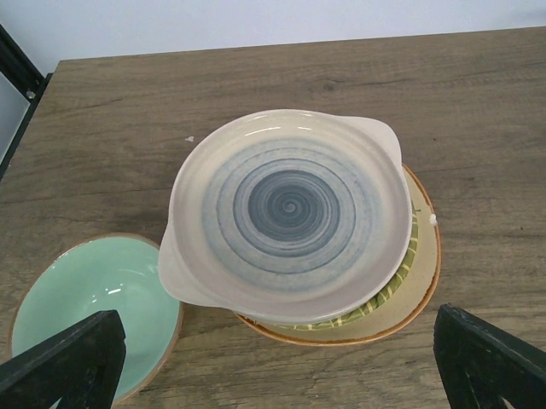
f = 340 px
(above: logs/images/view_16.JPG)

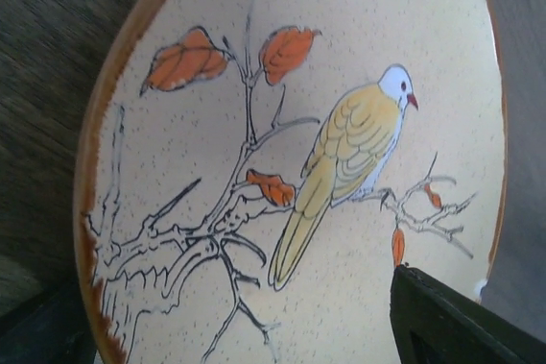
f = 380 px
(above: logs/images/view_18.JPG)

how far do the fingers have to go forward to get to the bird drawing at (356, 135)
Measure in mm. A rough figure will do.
58
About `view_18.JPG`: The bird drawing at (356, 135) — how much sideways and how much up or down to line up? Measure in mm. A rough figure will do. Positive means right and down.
(+42, -19)
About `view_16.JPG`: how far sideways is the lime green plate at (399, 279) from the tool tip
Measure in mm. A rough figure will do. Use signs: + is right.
+88
